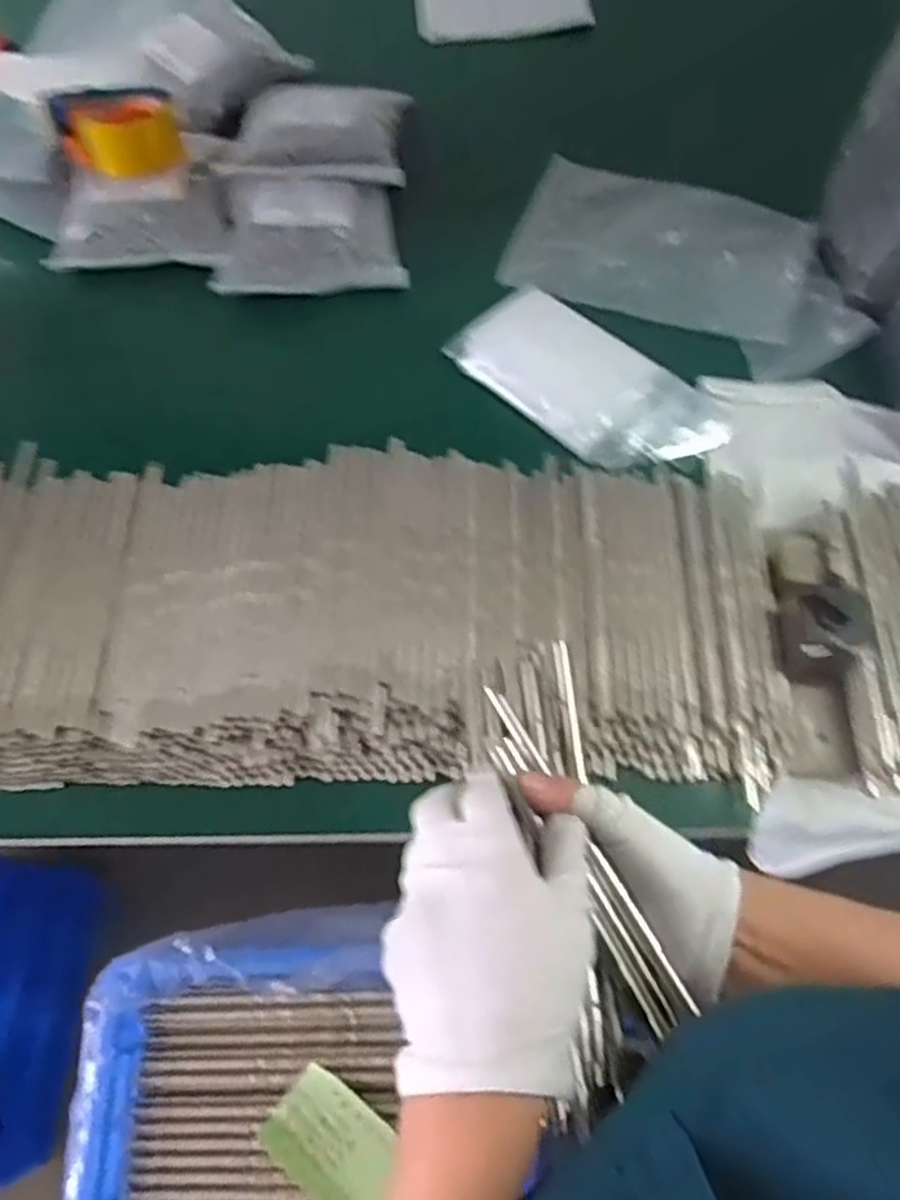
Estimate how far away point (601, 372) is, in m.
0.744
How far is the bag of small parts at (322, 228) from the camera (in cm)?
81.9
